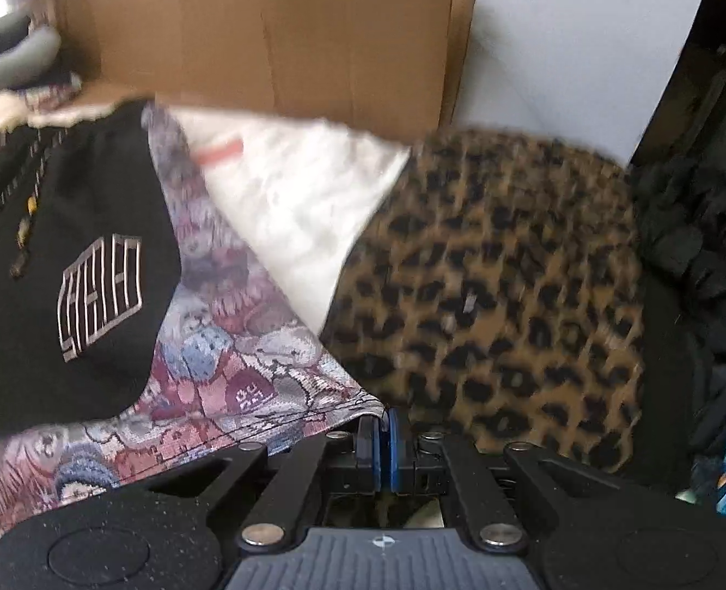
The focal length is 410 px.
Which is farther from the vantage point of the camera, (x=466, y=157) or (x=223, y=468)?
(x=466, y=157)

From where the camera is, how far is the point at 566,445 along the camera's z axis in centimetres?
18.6

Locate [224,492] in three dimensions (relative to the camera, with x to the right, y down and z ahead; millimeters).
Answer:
(-26, 36, 65)

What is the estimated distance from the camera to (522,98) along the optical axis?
36.1cm

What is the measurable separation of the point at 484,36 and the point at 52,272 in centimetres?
45.6

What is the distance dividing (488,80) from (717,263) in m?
0.285

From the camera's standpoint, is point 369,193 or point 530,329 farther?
point 369,193

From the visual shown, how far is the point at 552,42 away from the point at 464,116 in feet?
0.430

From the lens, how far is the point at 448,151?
29.2 centimetres

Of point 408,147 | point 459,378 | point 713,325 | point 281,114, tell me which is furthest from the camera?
point 281,114

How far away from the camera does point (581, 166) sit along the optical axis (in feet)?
1.026

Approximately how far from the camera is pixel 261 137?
1.443 ft

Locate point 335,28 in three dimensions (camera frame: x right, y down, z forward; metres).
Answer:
(-0.034, -0.294, 0.374)

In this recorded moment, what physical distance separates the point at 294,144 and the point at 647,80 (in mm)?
381

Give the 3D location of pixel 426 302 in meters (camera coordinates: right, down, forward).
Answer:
(0.036, 0.004, 0.230)

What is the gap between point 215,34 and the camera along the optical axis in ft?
1.540

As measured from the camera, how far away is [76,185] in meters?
0.340

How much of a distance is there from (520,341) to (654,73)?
0.321m

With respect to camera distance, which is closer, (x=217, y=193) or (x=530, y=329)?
(x=530, y=329)

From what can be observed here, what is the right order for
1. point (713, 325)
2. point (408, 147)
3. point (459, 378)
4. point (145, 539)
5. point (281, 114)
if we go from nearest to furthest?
point (145, 539)
point (459, 378)
point (713, 325)
point (408, 147)
point (281, 114)

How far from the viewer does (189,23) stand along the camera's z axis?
1.561ft

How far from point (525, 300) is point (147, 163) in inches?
14.56

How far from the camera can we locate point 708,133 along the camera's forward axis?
35.4 centimetres
